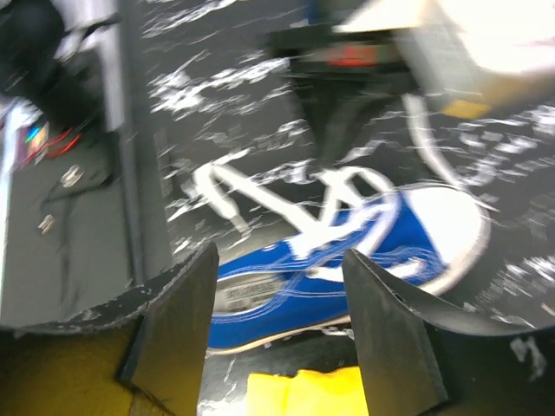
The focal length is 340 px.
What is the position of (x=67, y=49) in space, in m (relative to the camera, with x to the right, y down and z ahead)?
(-0.270, -0.205, 0.424)

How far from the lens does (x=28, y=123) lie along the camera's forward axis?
0.384m

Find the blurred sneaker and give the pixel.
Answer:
[337, 263]

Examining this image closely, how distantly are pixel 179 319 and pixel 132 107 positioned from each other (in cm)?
35.7

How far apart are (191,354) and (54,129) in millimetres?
355

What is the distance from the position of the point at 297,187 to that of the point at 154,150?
0.159 meters

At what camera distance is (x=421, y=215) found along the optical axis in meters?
0.261

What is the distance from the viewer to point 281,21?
420 mm

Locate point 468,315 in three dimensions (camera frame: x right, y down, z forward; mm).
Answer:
(44, 24, 79)

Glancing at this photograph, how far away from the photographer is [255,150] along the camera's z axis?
1.145 feet

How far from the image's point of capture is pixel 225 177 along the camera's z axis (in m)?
0.339

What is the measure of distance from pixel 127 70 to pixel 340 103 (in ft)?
1.052

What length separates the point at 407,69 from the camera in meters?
0.162

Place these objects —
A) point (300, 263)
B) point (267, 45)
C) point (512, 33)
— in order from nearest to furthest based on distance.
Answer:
point (512, 33) < point (267, 45) < point (300, 263)

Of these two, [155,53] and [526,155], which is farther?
[155,53]

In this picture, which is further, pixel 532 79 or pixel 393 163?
pixel 393 163

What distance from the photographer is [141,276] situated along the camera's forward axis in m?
0.312

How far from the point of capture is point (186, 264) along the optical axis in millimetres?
119
